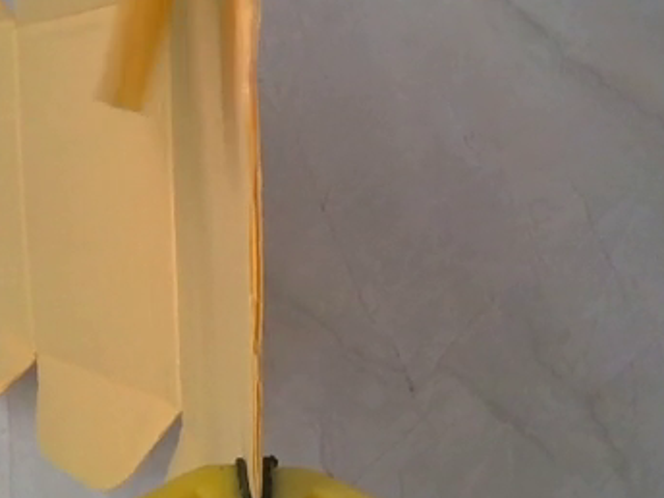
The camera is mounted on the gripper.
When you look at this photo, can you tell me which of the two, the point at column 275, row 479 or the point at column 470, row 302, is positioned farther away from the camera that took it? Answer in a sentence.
Checking the point at column 275, row 479 against the point at column 470, row 302, the farther from the camera turns out to be the point at column 470, row 302.

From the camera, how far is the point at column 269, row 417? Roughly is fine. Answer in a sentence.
The estimated depth of the point at column 269, row 417 from the camera is 347 millimetres.

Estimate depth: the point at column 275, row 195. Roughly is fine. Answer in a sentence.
The estimated depth of the point at column 275, row 195 from the camera is 376 millimetres.

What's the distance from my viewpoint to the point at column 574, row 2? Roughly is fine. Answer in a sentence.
Measured from the camera, the point at column 574, row 2 is 417 millimetres away.

